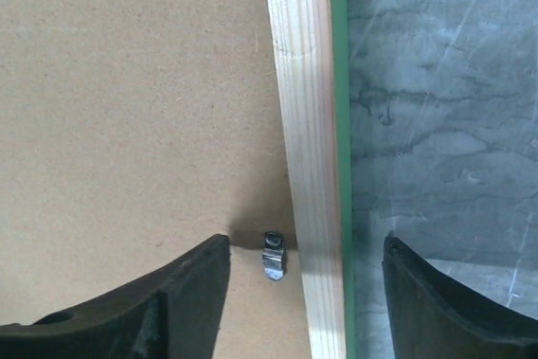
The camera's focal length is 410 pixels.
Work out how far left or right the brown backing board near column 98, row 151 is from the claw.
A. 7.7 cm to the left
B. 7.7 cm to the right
A
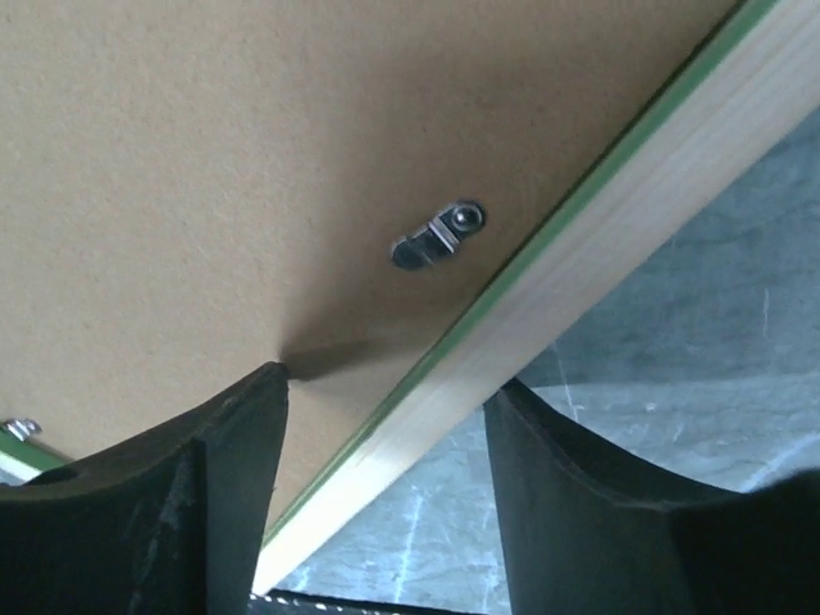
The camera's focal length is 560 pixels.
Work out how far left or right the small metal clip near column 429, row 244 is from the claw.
1.1 cm to the right
